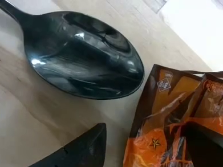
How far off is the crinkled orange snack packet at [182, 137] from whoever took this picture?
The depth is 10.5 centimeters.
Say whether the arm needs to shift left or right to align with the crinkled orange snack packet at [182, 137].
Right!
